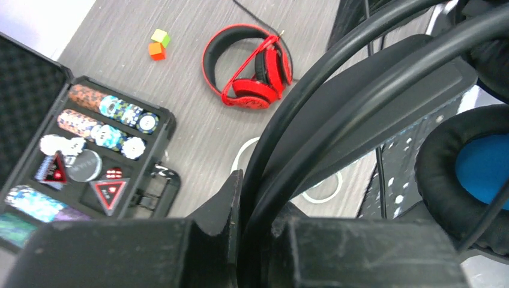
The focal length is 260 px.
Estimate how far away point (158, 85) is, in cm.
54.3
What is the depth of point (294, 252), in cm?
3.3
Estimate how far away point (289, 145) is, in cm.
9.5
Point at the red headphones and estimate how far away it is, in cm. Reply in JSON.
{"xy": [259, 90], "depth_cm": 44.5}
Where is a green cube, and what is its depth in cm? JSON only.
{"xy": [159, 36], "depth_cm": 53.9}
